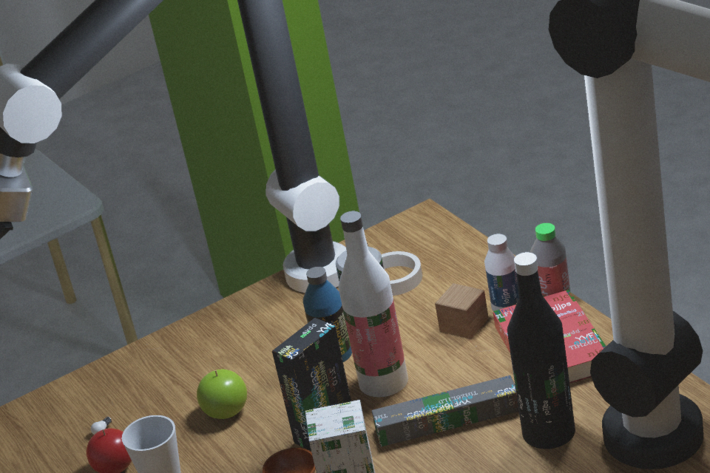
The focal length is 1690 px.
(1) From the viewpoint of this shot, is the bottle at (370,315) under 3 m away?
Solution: Yep
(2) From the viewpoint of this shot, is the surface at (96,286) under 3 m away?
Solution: Nope
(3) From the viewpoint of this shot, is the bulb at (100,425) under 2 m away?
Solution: Nope
